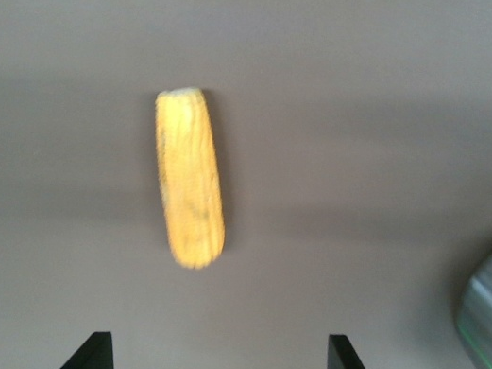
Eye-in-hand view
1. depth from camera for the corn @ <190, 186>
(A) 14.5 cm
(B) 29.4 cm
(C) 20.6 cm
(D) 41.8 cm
B
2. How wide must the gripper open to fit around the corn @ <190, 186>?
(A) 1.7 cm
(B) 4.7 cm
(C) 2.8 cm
B
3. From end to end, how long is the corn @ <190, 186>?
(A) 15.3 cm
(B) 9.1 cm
A
